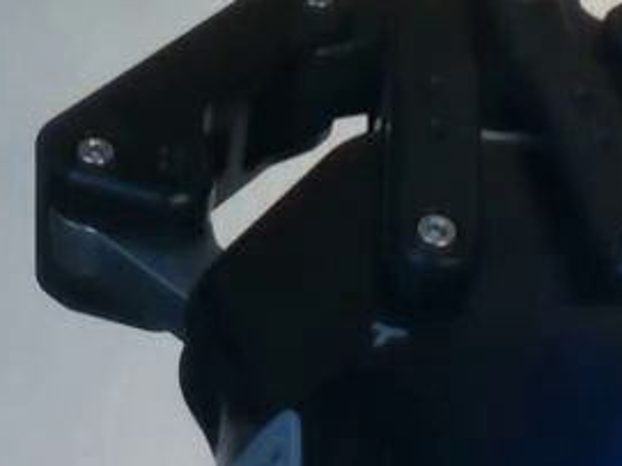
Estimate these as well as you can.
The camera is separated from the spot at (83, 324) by 53.7 centimetres.
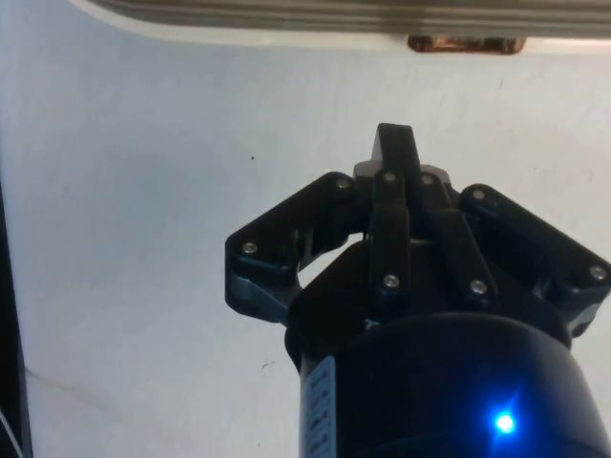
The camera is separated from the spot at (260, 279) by 15.8 centimetres.
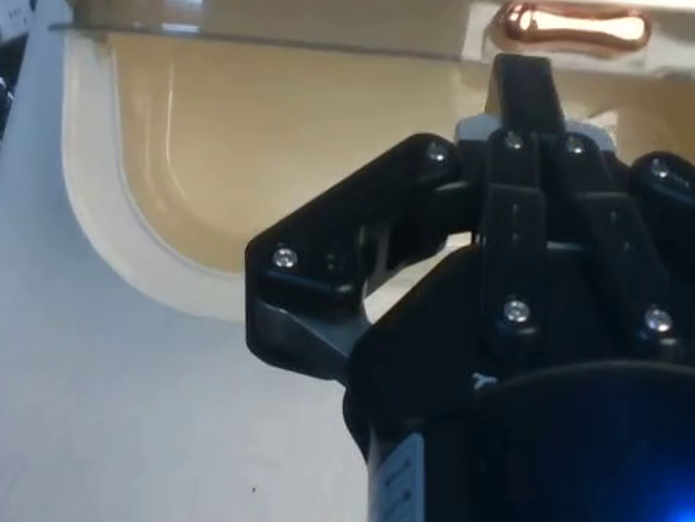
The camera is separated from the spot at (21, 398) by 55.6 centimetres.
